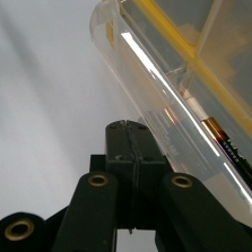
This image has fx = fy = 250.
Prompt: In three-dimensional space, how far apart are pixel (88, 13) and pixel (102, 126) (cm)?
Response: 19.4

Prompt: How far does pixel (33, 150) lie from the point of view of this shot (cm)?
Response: 28.6

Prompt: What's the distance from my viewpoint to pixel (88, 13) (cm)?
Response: 37.3

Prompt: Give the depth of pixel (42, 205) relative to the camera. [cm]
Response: 26.2

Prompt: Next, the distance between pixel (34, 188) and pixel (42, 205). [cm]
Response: 2.1

